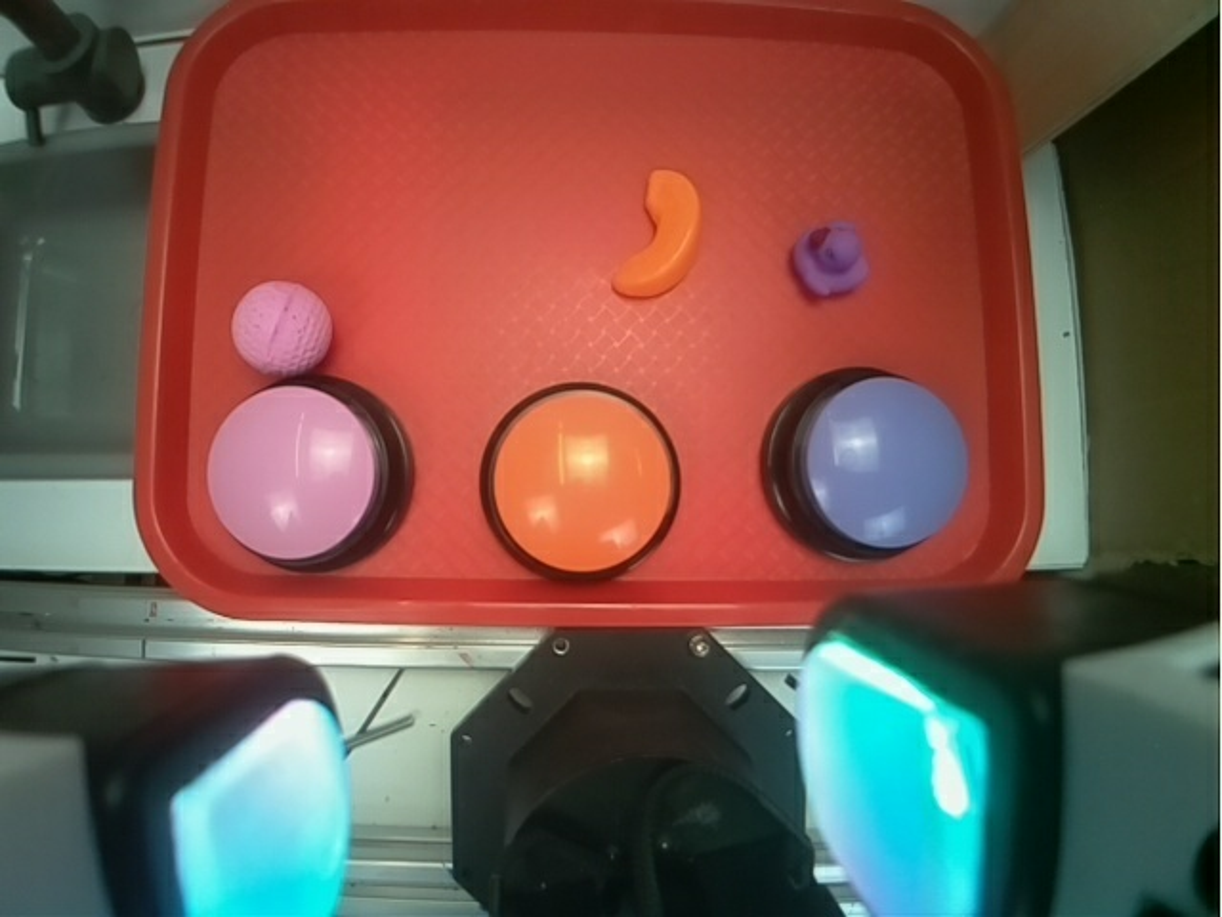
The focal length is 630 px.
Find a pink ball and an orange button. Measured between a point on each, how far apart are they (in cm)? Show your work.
Pink ball: pixel (283, 325), depth ≈ 24.9 cm
Orange button: pixel (577, 480), depth ≈ 25.0 cm
Offset in the image plane ≈ 13.3 cm
Depth offset = 25.0 − 24.9 = 0.1 cm
Straight-line distance = √(offset in the image plane² + depth offset²) = √(13.3² + 0.1²) = 13.3 cm
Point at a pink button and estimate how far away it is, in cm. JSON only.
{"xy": [296, 472], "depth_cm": 24.7}
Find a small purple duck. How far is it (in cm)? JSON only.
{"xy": [831, 260], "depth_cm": 27.2}
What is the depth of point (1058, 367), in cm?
31.3
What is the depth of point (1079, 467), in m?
0.310
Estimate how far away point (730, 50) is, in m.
0.298
